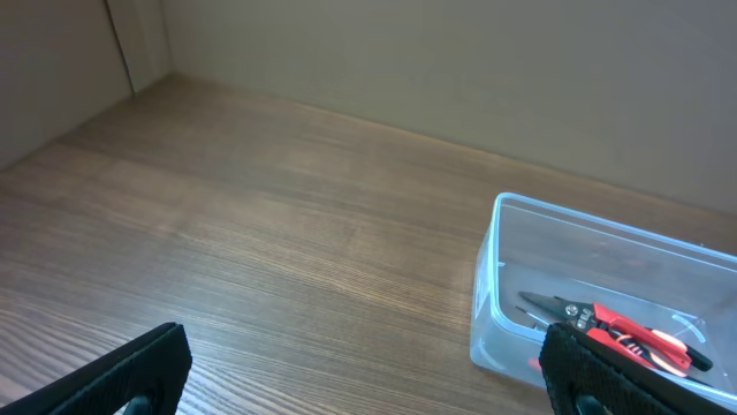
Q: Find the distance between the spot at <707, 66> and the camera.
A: 52 centimetres
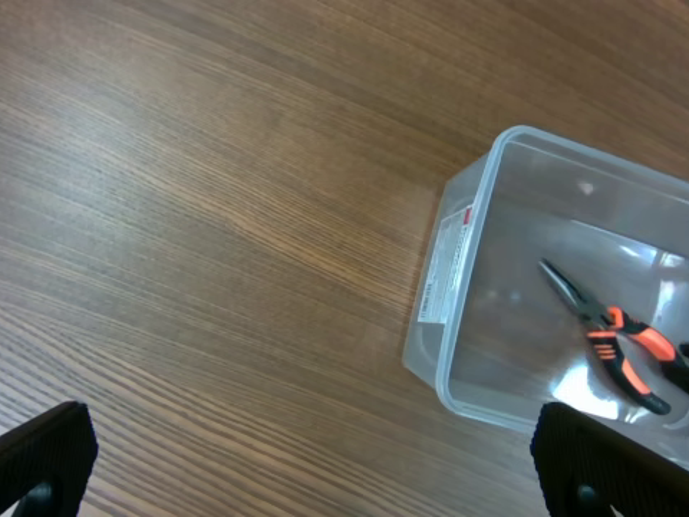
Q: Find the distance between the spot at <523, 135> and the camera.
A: 30 centimetres
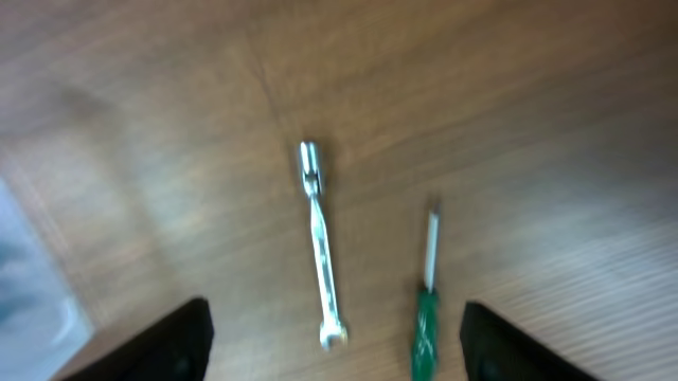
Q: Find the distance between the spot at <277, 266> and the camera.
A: 24 centimetres
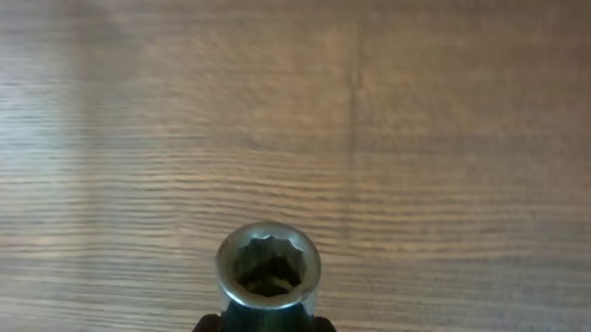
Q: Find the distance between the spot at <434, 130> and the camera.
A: 20 centimetres
